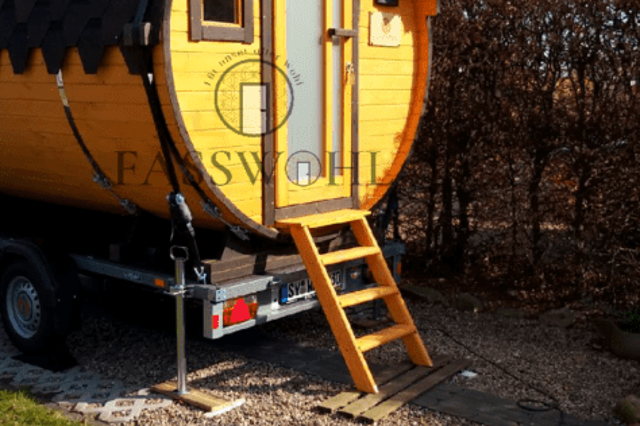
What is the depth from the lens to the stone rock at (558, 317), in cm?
714.1
